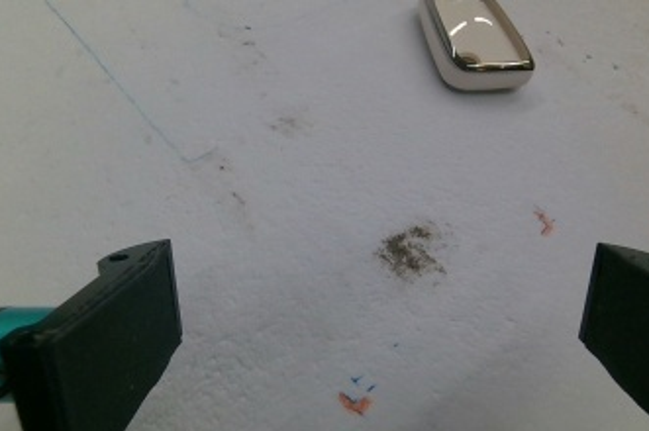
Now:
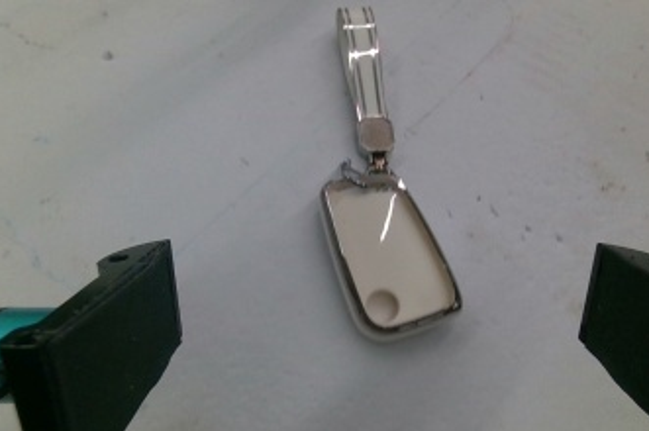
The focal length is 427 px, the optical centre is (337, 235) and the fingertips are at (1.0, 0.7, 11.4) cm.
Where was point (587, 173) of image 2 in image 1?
[642, 34]
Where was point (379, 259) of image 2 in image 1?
[466, 37]
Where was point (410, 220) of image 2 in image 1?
[495, 17]
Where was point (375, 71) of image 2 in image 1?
out of view
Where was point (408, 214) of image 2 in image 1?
[494, 14]
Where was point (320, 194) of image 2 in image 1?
out of view
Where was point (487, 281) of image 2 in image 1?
[552, 77]
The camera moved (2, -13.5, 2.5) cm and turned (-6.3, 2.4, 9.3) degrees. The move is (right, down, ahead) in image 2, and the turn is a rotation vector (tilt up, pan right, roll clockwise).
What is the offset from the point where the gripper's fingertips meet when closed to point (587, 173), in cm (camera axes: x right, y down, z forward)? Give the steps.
Same point in image 1: (642, 34)
Lens distortion: small
Without the rotation = (642, 34) rotated by (6.3, -2.4, -9.3) degrees = (594, -68)
Disparity in y = -68 − 173 = -241 px
Pixels from centre = -68 − 235 = -303 px
Depth = (focal length × move down − pixels from centre × move ahead) ÷ disparity = (427 × (-13.5) − (-303) × 2.5) ÷ (-241) = (-5764.5 − (-757.5)) ÷ (-241) = -5007 ÷ (-241) = 20.8 cm
Right of the camera = (x − centre x) × depth ÷ focal length = (587 − 337) × 20.8 ÷ 427 = 12.2 cm
Down from the camera = (y − centre y) × depth ÷ focal length = (173 − 235) × 20.8 ÷ 427 = -3.0 cm
Offset = (right, down, depth) − fingertips = (12.2, -3.0, 20.8) − (1.0, 0.7, 11.4) = (11.2, -3.7, 9.4) cm
If I closed now, would that point be between the fingertips? no
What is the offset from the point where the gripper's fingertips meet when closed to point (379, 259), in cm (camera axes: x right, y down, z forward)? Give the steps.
Same point in image 1: (466, 37)
Lens distortion: small
Without the rotation = (466, 37) rotated by (6.3, -2.4, -9.3) degrees = (415, -39)
Disparity in y = -39 − 259 = -298 px
Pixels from centre = -39 − 235 = -274 px
Depth = (focal length × move down − pixels from centre × move ahead) ÷ disparity = (427 × (-13.5) − (-274) × 2.5) ÷ (-298) = (-5764.5 − (-685)) ÷ (-298) = -5079.5 ÷ (-298) = 17.0 cm
Right of the camera = (x − centre x) × depth ÷ focal length = (379 − 337) × 17.0 ÷ 427 = 1.7 cm
Down from the camera = (y − centre y) × depth ÷ focal length = (259 − 235) × 17.0 ÷ 427 = 1.0 cm
Offset = (right, down, depth) − fingertips = (1.7, 1.0, 17.0) − (1.0, 0.7, 11.4) = (0.7, 0.3, 5.6) cm
If I closed now, would that point be between the fingertips? no
